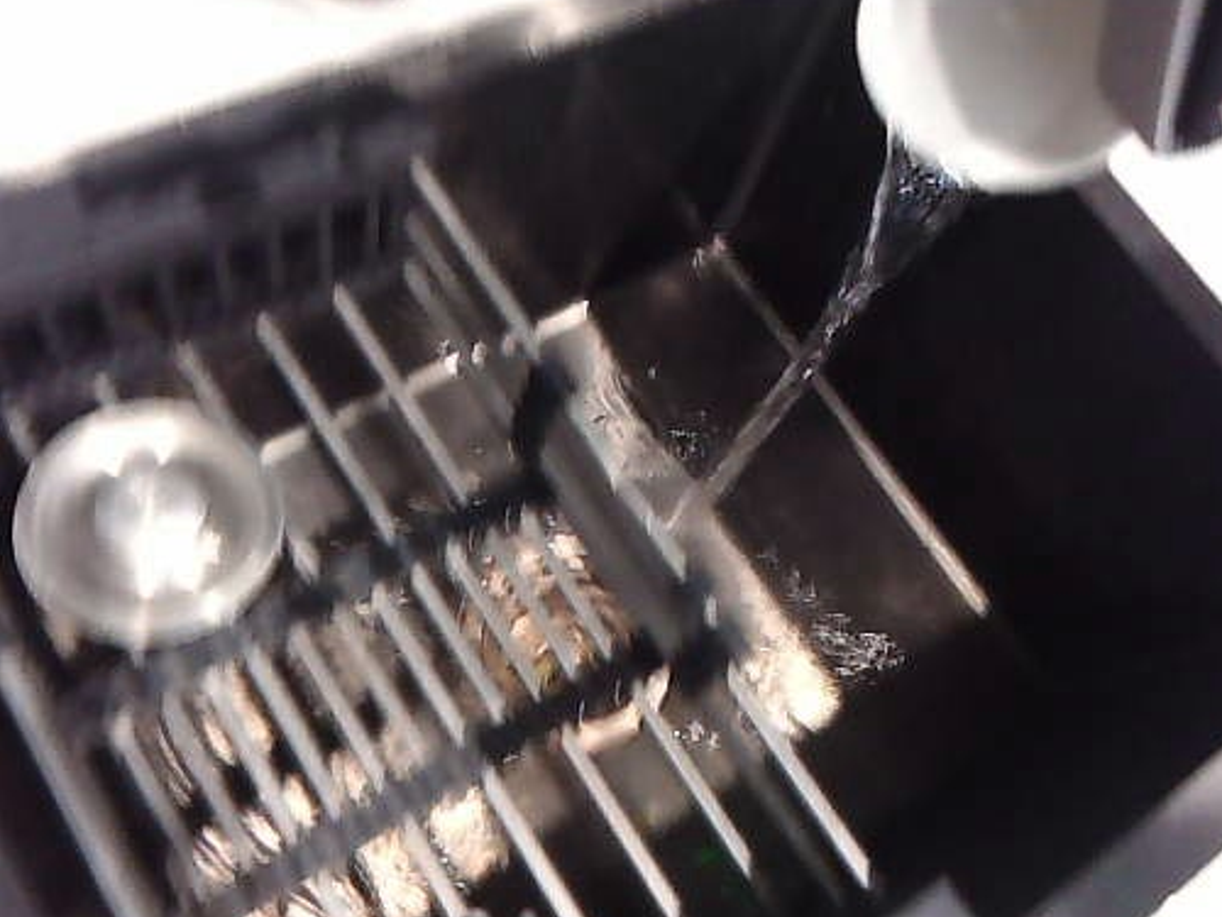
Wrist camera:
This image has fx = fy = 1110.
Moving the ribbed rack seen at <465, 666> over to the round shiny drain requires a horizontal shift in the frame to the left.
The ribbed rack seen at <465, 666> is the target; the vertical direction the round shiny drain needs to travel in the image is down.
